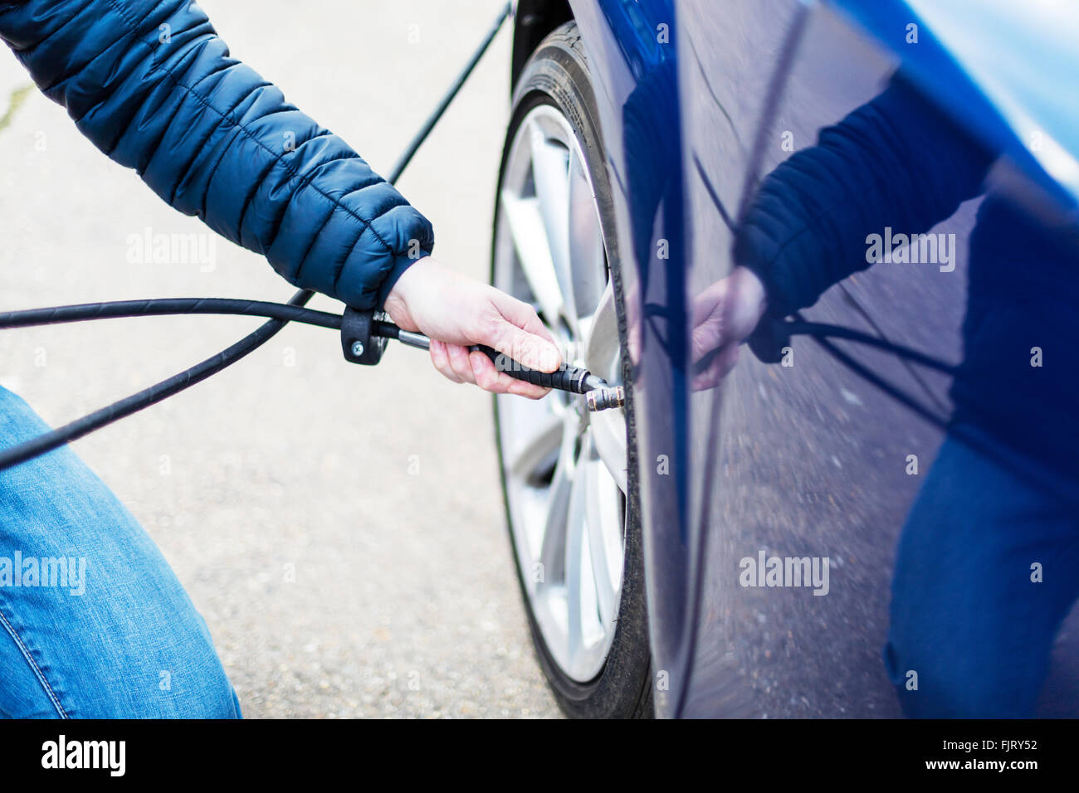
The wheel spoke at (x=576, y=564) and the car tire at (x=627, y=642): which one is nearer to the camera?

The car tire is nearer.

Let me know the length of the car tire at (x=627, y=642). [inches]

close to 22.8 inches

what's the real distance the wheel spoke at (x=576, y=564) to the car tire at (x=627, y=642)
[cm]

Around 20.2 centimeters, point to point.

